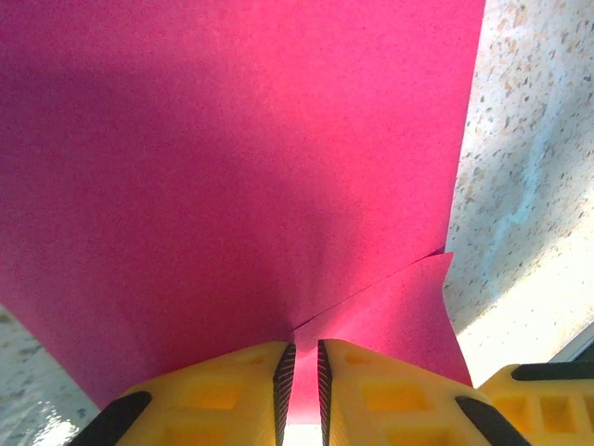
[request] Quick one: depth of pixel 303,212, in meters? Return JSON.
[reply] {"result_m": 0.074}
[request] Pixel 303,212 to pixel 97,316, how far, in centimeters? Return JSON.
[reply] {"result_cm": 4.1}
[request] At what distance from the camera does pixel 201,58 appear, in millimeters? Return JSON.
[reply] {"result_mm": 51}
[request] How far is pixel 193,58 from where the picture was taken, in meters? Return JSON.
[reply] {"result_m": 0.051}
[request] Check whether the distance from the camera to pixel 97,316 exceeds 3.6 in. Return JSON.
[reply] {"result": false}
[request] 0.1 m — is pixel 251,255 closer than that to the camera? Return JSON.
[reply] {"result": true}
